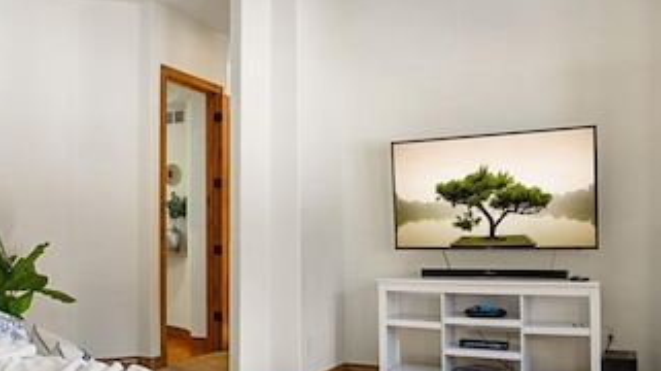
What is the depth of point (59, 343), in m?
2.417
